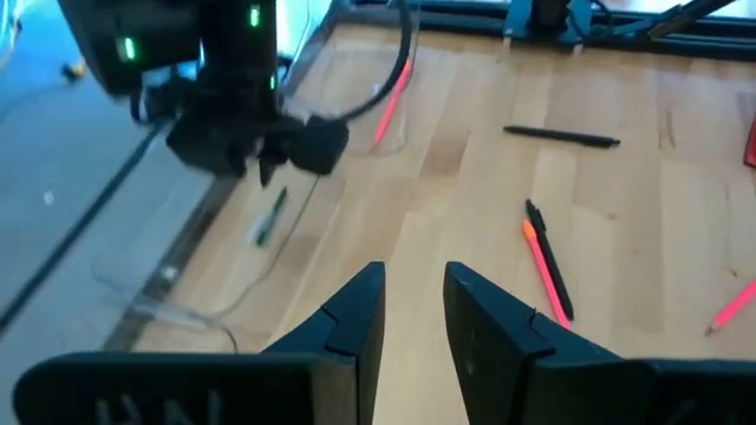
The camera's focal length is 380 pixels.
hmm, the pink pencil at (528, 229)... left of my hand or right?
That's right.
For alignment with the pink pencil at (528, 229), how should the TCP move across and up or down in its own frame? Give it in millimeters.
You'd move 157mm right and 108mm down.
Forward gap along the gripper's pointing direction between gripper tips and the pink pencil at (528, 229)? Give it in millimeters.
Looks like 310mm.
